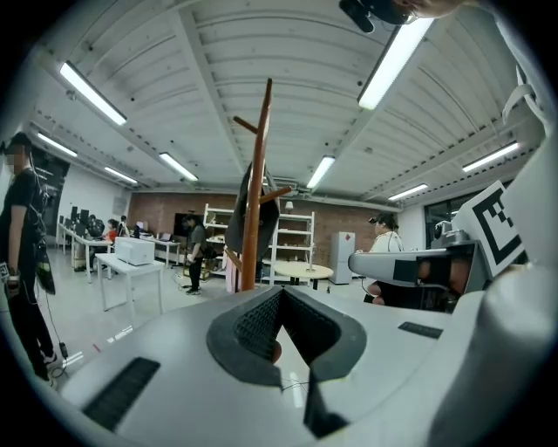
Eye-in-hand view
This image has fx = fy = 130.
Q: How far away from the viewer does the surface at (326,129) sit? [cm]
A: 167.3 centimeters.
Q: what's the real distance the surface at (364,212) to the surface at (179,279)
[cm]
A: 569.3 centimeters.
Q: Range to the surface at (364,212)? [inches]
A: 159.1 inches.
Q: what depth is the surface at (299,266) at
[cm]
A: 217.1 centimeters.
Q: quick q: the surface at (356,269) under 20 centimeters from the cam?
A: Yes.
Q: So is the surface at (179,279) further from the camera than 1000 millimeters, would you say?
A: Yes.
